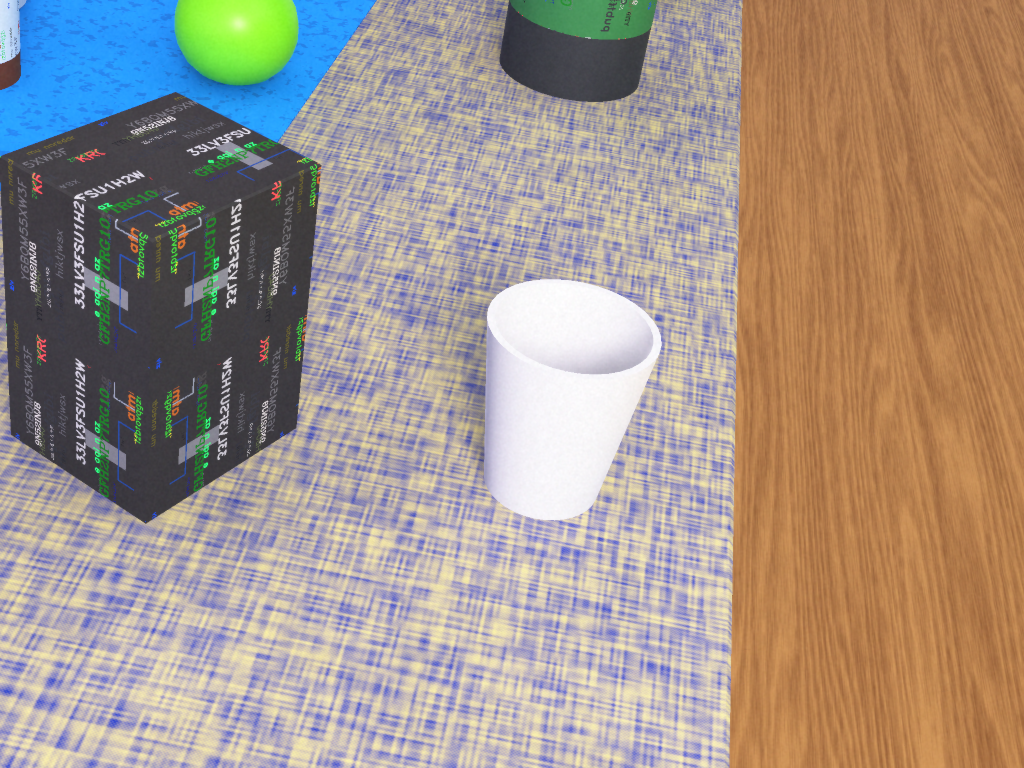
Q: Is the box at (156, 297) out past 83 cm from the camera? Reply YES or NO.
A: NO
Q: distance from camera to point (677, 311)? Tell me briefly.
A: In this image, the depth of point (677, 311) is roughly 72.9 cm.
Q: Can you tell how far the cup at (556, 410) is from the camera? Tell me briefly.
A: The distance from the camera to the cup at (556, 410) is 54.8 cm.
Q: Between point (130, 767) and point (225, 77), which is further from where the shot was taken? Tell me briefly.
A: Between point (225, 77) and point (130, 767), the one lying at greater depth is point (225, 77).
